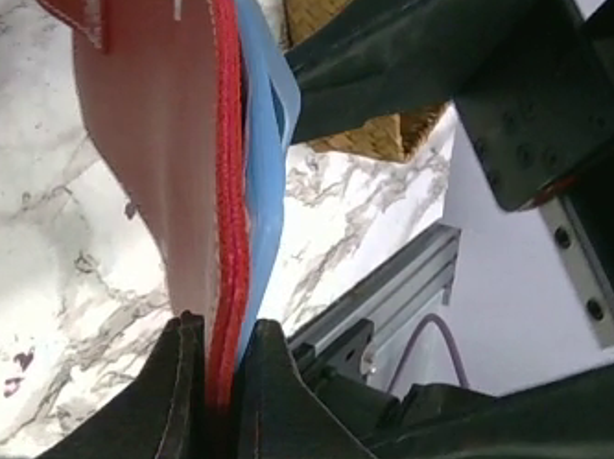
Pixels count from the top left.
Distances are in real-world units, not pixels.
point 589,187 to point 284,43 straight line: 24 centimetres
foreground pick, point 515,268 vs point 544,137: Point 544,137
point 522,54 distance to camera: 18 centimetres
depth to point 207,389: 11 centimetres
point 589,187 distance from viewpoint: 19 centimetres
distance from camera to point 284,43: 40 centimetres
